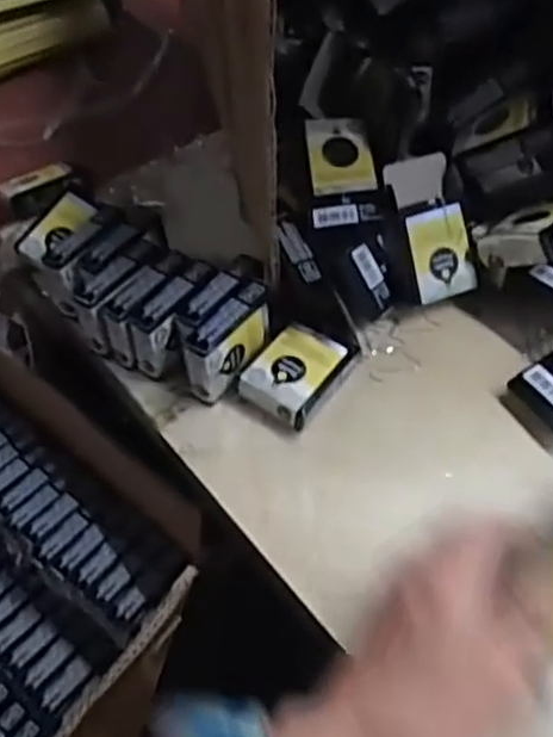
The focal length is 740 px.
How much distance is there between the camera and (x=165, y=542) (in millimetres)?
549

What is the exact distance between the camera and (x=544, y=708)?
1.104ft

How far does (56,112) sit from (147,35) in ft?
0.548

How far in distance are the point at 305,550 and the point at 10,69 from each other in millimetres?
630

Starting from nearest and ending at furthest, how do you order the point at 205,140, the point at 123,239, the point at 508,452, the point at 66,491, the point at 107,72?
the point at 508,452, the point at 123,239, the point at 66,491, the point at 205,140, the point at 107,72

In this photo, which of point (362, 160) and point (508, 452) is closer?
point (508, 452)

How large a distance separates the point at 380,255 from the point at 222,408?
0.515 ft

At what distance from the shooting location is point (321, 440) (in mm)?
477

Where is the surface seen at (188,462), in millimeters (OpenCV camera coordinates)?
(-57, 60, 476)

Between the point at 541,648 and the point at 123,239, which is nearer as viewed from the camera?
the point at 541,648

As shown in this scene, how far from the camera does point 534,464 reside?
459 mm

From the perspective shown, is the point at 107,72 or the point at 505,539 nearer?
the point at 505,539

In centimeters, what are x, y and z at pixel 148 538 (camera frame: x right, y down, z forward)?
(-9.7, 12.8, 55.4)

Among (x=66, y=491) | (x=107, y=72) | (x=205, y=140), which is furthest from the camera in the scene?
(x=107, y=72)

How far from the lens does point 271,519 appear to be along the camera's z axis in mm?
446

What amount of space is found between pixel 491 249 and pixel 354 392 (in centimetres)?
13.8

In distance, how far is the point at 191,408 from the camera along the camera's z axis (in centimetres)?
50.3

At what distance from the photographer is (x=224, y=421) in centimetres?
49.5

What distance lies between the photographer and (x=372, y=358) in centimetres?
52.1

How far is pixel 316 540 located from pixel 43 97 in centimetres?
57.1

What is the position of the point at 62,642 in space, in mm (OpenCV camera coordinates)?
(-166, 211, 565)

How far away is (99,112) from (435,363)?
441 mm

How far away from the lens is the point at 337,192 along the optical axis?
1.717 ft
